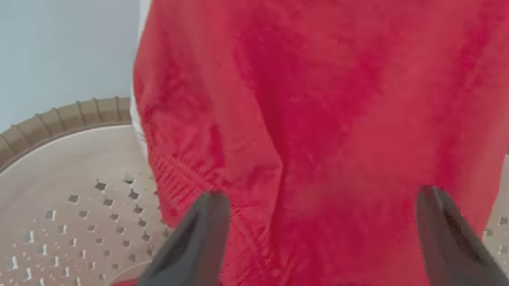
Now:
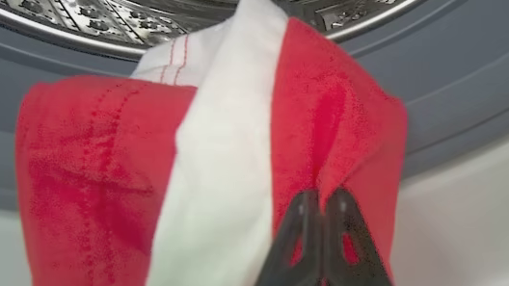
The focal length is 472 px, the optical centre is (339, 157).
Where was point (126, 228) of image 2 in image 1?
out of view
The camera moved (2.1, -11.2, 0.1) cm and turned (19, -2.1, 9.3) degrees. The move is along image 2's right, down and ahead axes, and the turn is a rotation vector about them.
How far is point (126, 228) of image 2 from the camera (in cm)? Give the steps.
Same point in image 1: out of view, so can't triangulate
Estimated depth ≈ 13.5 cm
